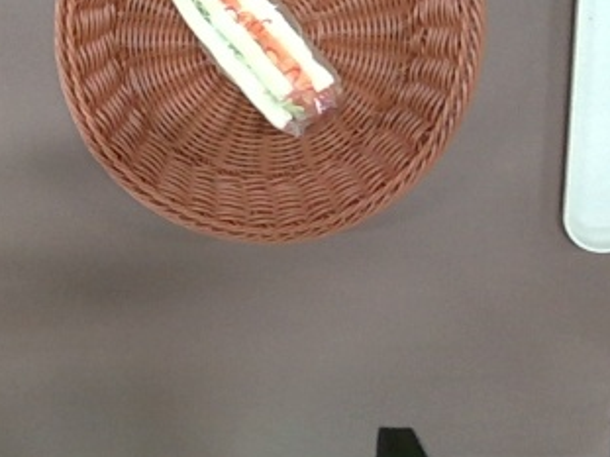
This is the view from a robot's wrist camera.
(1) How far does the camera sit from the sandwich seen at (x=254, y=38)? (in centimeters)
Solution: 47.4
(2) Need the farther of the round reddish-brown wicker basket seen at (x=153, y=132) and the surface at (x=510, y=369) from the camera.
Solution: surface at (x=510, y=369)
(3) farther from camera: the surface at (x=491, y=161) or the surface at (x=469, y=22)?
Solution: surface at (x=491, y=161)
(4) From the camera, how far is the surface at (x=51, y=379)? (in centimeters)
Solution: 65.1
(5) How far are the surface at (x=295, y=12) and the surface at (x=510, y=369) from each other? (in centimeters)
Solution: 35.9
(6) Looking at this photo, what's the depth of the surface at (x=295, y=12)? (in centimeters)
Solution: 54.2
